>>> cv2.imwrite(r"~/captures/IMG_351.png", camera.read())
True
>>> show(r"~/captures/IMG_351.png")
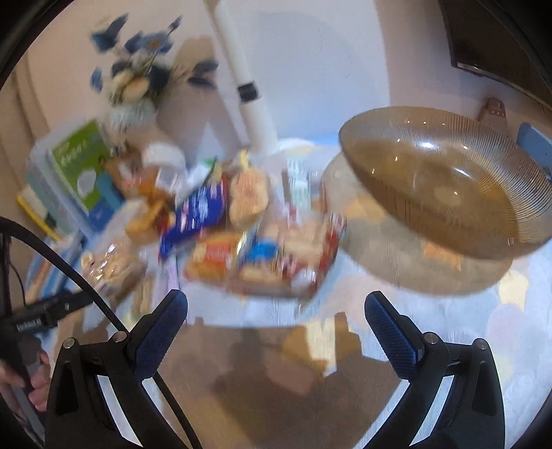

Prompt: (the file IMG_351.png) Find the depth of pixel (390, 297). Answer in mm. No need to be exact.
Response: roughly 133 millimetres

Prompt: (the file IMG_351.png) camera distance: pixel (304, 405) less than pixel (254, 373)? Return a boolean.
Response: true

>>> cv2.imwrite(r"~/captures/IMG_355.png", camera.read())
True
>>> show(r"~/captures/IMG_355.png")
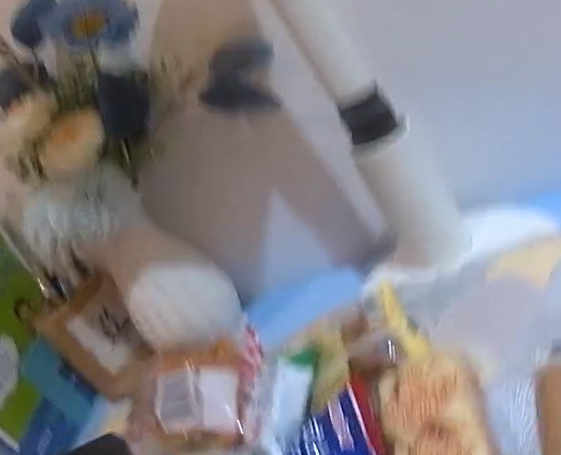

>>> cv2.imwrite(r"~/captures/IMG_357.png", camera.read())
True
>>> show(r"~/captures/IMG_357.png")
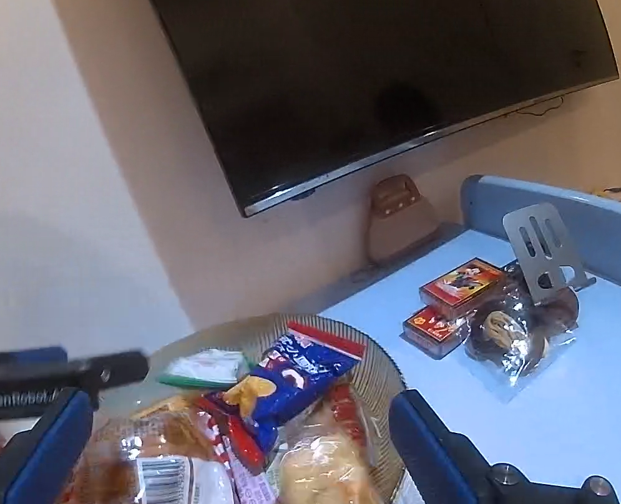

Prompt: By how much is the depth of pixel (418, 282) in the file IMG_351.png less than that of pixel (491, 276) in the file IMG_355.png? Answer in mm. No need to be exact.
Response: 153 millimetres

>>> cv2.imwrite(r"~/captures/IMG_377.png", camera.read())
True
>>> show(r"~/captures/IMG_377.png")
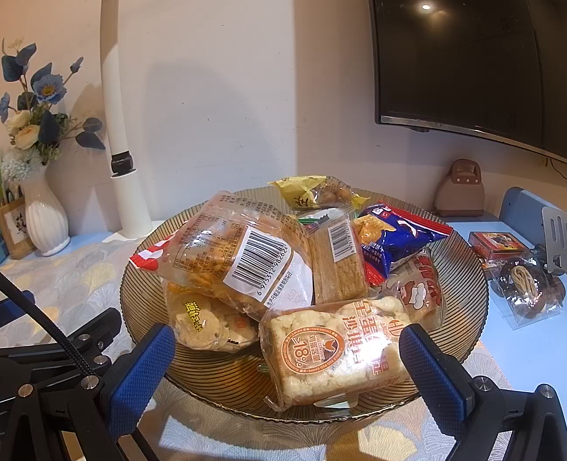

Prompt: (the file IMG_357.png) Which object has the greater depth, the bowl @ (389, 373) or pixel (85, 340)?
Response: pixel (85, 340)

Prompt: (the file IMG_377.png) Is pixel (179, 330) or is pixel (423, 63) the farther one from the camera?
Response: pixel (423, 63)

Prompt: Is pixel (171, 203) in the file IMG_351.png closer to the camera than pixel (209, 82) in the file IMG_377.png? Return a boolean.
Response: true

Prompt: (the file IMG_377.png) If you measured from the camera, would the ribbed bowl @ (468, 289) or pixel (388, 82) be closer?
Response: the ribbed bowl @ (468, 289)

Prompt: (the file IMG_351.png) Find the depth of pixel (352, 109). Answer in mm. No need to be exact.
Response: roughly 333 millimetres

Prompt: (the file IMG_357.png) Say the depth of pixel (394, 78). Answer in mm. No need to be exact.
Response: roughly 361 millimetres

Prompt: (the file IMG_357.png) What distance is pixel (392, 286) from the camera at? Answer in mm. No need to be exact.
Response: roughly 460 millimetres

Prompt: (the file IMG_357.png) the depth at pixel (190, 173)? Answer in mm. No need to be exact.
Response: roughly 403 millimetres

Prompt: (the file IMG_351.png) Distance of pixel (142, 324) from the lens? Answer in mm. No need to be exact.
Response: roughly 70 millimetres

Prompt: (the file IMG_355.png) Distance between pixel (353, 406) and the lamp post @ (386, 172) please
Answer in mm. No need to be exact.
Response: roughly 147 millimetres

